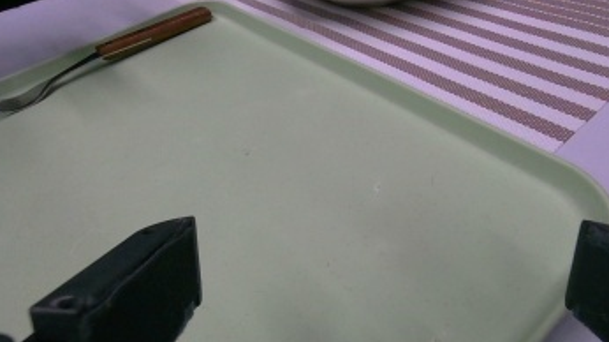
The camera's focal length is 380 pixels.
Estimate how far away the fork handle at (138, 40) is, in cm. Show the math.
Real size ≈ 9.7 cm
Edges: (99, 55), (210, 13)
Apparent size = √((210 − 99)² + (55 − 13)²) = 119 px
Depth = focal length × real size / apparent size = 380 × 9.7 / 119 = 31.0 cm
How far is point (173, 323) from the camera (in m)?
0.08
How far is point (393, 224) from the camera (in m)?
0.17
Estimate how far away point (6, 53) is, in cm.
35.5
